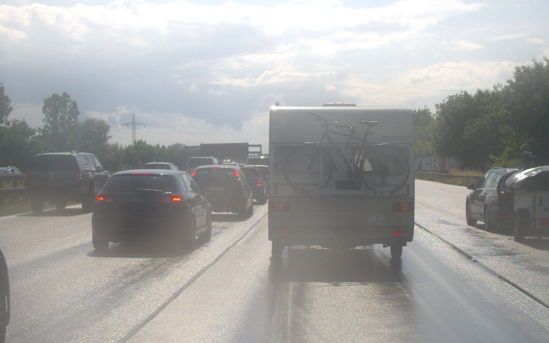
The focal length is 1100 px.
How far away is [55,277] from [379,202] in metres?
4.67

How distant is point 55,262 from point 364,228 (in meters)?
4.70

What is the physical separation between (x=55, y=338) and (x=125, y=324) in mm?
1002

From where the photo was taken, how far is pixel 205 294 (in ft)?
42.2

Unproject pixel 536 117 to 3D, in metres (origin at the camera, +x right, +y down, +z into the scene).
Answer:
(18.22, -3.72, 76.75)

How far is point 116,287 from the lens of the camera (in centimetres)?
1382

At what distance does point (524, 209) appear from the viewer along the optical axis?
23229 mm

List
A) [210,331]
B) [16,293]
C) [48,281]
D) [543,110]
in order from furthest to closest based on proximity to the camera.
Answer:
1. [543,110]
2. [48,281]
3. [16,293]
4. [210,331]

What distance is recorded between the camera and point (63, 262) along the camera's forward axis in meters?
16.5

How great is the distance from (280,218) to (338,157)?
3.98 ft

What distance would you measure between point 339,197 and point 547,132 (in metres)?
65.6

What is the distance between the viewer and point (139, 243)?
1829 cm

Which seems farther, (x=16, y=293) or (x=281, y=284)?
(x=281, y=284)

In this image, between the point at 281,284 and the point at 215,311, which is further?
the point at 281,284

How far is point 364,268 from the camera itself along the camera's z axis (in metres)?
16.1

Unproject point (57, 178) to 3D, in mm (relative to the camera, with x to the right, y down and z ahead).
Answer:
(-6383, 200, 32327)

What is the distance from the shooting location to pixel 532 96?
77296 mm

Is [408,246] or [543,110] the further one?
[543,110]

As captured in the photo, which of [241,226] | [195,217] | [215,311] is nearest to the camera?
[215,311]

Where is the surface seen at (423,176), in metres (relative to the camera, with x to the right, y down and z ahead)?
(2.15, 0.07, 15.82)

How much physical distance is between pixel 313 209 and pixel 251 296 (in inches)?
134

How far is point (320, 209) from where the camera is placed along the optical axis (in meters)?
15.8

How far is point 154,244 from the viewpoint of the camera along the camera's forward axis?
18305 millimetres
